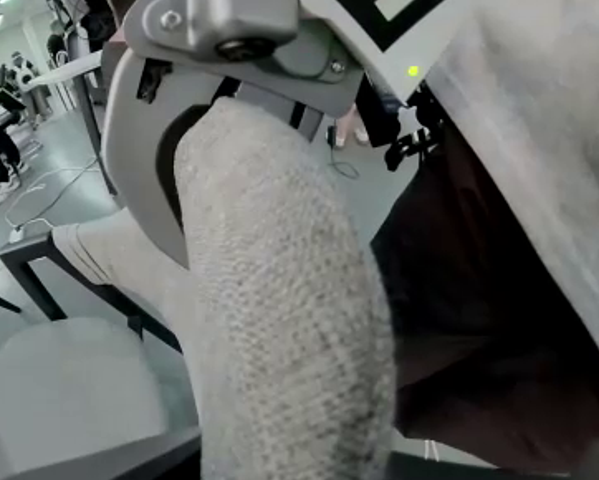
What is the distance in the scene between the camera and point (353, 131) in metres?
1.981

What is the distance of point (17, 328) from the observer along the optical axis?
649 mm

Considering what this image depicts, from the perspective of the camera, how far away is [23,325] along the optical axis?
0.669 m

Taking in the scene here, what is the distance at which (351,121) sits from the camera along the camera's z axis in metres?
1.890
